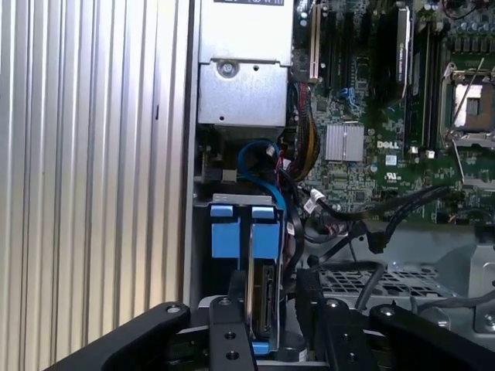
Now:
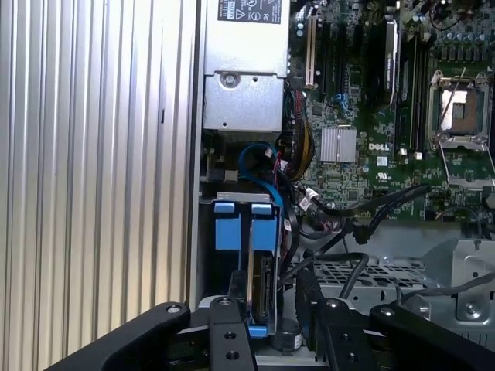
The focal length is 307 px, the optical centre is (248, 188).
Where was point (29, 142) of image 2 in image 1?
[15, 140]
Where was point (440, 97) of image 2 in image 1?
[453, 92]
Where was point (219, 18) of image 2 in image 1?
[215, 1]
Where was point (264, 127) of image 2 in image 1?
[265, 121]
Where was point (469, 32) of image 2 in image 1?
[484, 21]
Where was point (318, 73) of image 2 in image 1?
[323, 65]
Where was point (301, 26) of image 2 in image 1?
[305, 15]
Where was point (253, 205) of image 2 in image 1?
[253, 209]
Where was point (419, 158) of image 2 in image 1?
[431, 156]
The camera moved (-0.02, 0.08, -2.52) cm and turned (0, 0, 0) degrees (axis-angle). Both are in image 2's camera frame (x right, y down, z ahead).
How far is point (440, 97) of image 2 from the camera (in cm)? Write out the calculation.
In image 1: (453, 92)
Lens distortion: small
With the camera's turn undone = (453, 92) rotated by (0, 0, 0) degrees = (453, 92)
Parallax in x = 453 - 440 = 13 px
Pixels from centre = 453 - 248 = 205 px
Depth = (focal length * move right - pixels from centre * move ahead) / parallax = (307 * (-0.02) - 205 * (-2.52)) / 13 = (-6.14 - (-516.6)) / 13 = 510.46 / 13 = 39.3 cm
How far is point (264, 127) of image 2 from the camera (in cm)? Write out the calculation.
In image 1: (265, 121)
Lens distortion: small
With the camera's turn undone = (265, 121) rotated by (0, 0, 0) degrees = (265, 121)
Parallax in y = 121 - 127 = -6 px, too small to triangulate
Estimated depth ~ 24.4 cm
